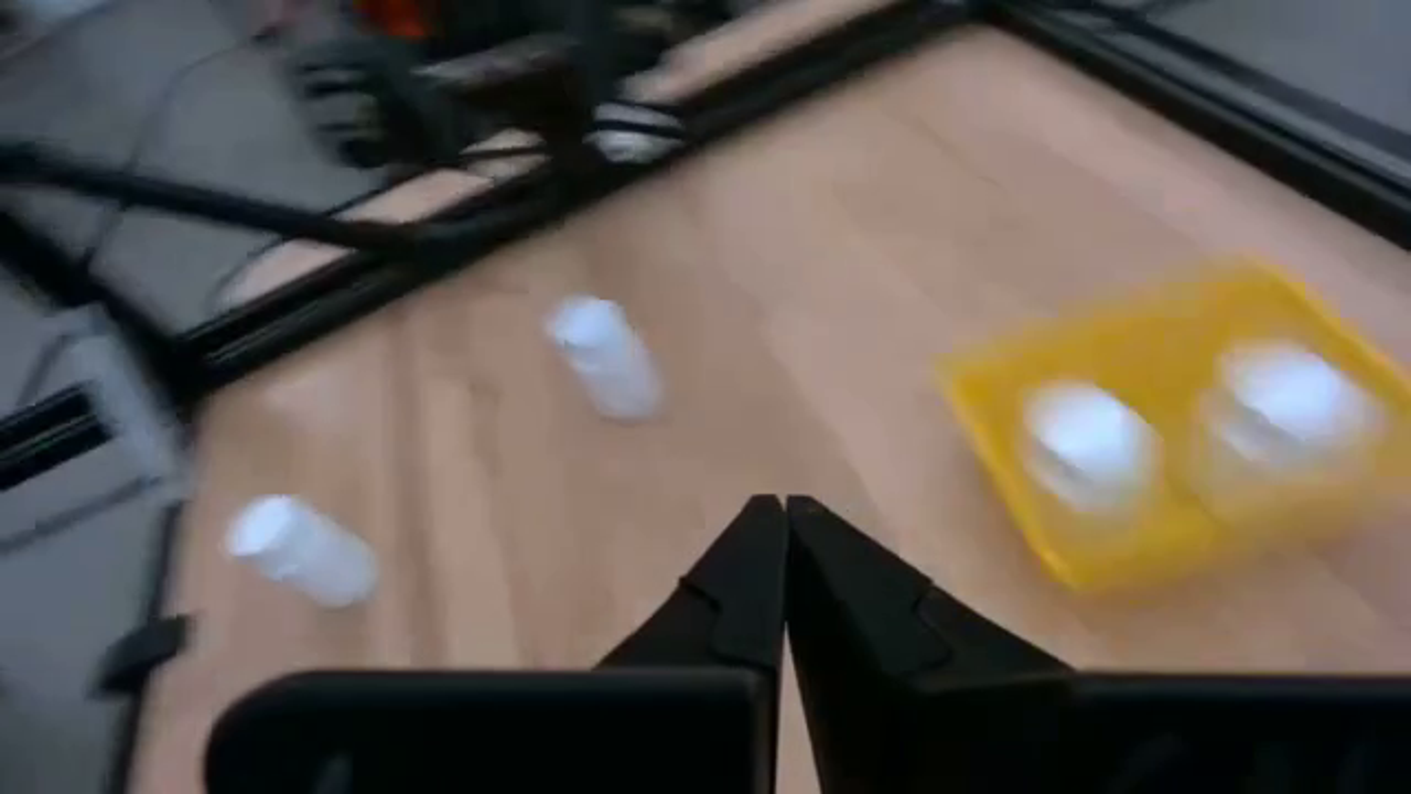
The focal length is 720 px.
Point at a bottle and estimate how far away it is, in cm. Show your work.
Position in the image: (596, 338)
Opposite edges: (578, 377), (638, 338)
Apparent size = sqrt((638 - 578)**2 + (377 - 338)**2) = 72 px
Physical size ~ 4.0 cm
Depth = focal length * physical size / apparent size = 720 * 4.0 / 72 = 40.0 cm
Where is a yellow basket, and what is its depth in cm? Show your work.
Position in the image: (1143, 349)
Opposite edges: (1146, 296), (1232, 553)
Apparent size = sqrt((1232 - 1146)**2 + (553 - 296)**2) = 271 px
Physical size ~ 11.8 cm
Depth = focal length * physical size / apparent size = 720 * 11.8 / 271 = 31.4 cm
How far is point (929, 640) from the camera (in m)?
0.062
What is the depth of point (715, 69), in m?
0.648
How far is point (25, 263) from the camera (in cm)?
47.7
